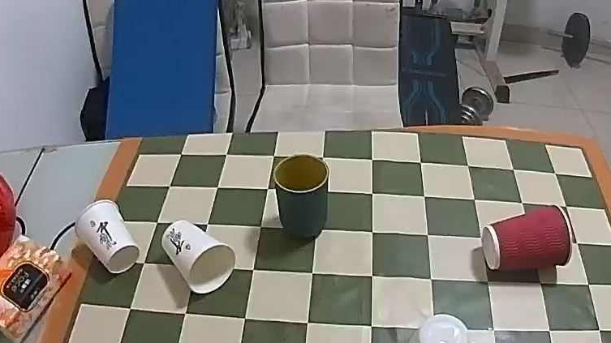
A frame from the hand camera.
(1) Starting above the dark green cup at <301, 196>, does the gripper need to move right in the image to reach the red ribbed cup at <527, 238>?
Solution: yes
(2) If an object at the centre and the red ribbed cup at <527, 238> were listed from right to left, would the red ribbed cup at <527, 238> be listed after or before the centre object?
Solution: before
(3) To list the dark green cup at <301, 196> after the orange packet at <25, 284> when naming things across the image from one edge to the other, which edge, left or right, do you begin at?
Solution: left
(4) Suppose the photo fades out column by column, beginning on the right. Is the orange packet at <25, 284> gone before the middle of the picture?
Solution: no
